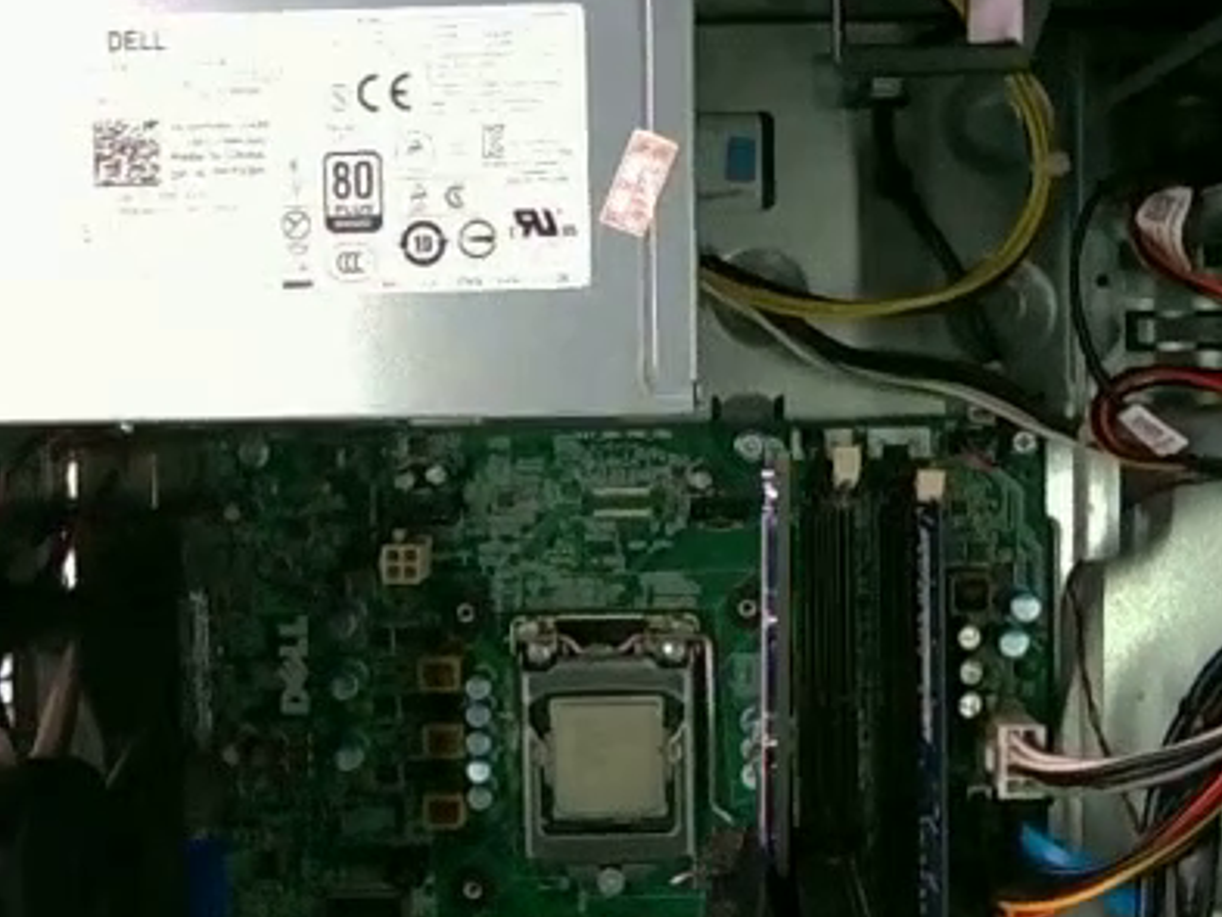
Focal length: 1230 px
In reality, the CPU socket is 1.8 inches wide.
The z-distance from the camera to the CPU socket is 12.7 inches.
